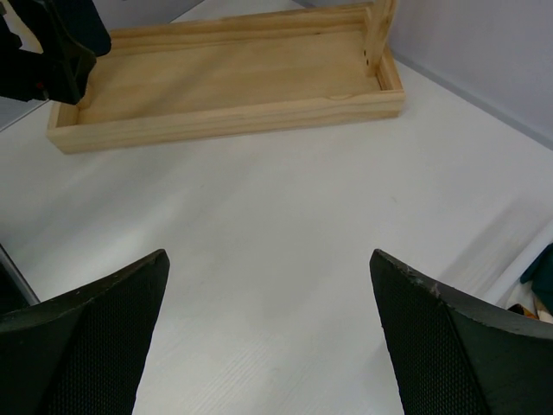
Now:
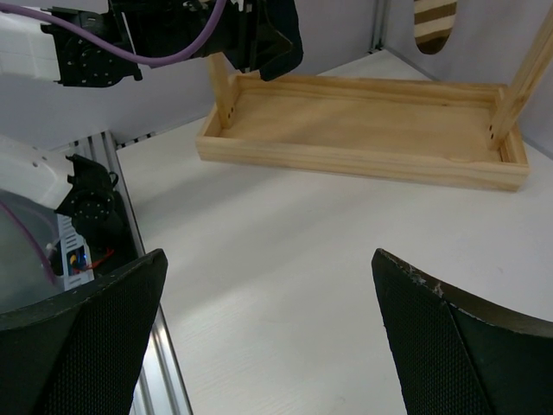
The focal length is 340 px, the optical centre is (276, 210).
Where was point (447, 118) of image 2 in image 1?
[322, 48]
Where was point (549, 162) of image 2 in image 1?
[421, 78]
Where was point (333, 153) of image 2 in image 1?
[213, 117]
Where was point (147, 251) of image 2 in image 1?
[31, 282]
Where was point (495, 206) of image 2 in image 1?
[381, 135]
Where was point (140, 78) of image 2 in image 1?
moved
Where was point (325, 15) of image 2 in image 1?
out of view
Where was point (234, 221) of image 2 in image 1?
[124, 219]
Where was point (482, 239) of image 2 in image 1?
[375, 173]
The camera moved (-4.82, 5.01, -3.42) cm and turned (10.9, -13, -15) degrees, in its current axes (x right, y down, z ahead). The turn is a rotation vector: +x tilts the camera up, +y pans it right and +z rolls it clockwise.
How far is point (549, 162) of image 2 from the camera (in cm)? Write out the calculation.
In image 1: (421, 78)
Lens distortion: small
With the camera's turn undone = (421, 78) rotated by (-10.9, 13, 15) degrees = (539, 190)
Shift in y = 190 - 162 = 28 px
Pixels from centre = 190 - 210 = -20 px
Depth = (focal length · move down - pixels from centre · move ahead) / shift = (340 · 5.01 - (-20) · (-3.42)) / 28 = (1703.4 - 68.4) / 28 = 1635 / 28 = 58.4 cm
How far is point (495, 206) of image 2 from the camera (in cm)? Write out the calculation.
In image 1: (381, 135)
Lens distortion: small
With the camera's turn undone = (381, 135) rotated by (-10.9, 13, 15) degrees = (480, 239)
Shift in y = 239 - 206 = 33 px
Pixels from centre = 239 - 210 = 29 px
Depth = (focal length · move down - pixels from centre · move ahead) / shift = (340 · 5.01 - 29 · (-3.42)) / 33 = (1703.4 - (-99.18)) / 33 = 1802.58 / 33 = 54.6 cm
